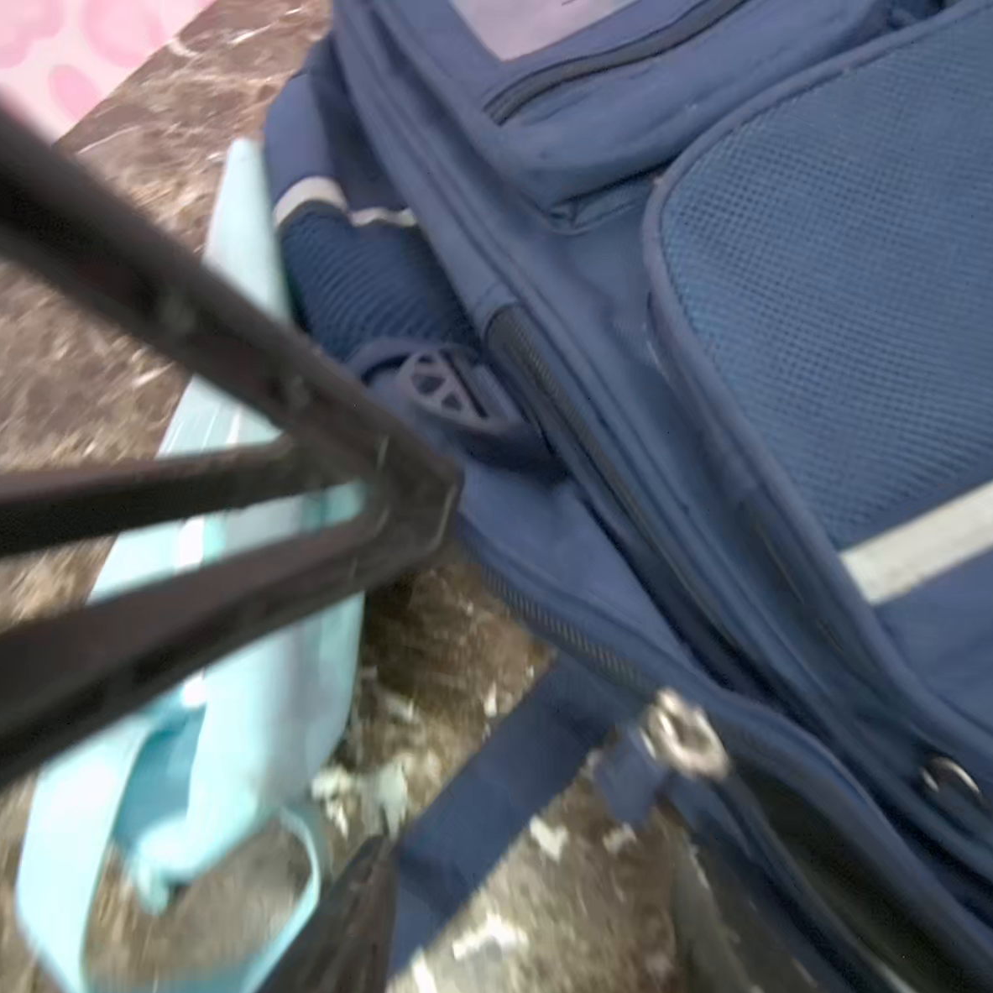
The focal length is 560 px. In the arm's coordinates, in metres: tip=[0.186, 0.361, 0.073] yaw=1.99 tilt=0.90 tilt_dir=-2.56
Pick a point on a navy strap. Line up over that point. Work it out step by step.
Navy strap: at (526, 764)
Spot straight below the gripper: (579, 808)
Offset right in the picture ≈ -0.014 m
Offset up in the picture ≈ 0.011 m
Picture right, in the arm's axes = (cos(yaw), sin(yaw)) = (cos(1.99), sin(1.99)) = (-0.407, 0.913)
Picture up, in the arm's axes = (-sin(yaw), cos(yaw)) = (-0.913, -0.407)
Move = offset right × picture right + offset up × picture up = -0.014 × (-0.407, 0.913) + 0.011 × (-0.913, -0.407) = (-0.004, -0.017) m
Target = tip + move = (0.186, 0.361) + (-0.004, -0.017) = (0.182, 0.344) m
Distance to move = √((-0.004)² + (-0.017)²) = 0.017 m
Lined up already (within 0.02 m)? 0.017 < 0.02, so yes
